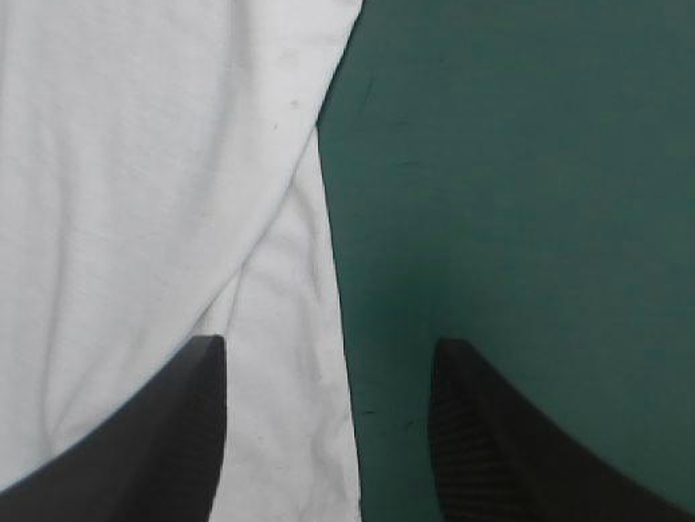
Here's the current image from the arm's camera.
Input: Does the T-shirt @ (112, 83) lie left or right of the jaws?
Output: Left, that's it.
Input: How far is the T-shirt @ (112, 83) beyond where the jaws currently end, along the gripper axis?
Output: 9.8 in ahead.
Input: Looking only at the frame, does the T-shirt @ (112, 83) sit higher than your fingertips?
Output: Yes.
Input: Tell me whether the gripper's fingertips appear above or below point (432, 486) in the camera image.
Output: In the camera image, the gripper's fingertips are above point (432, 486).
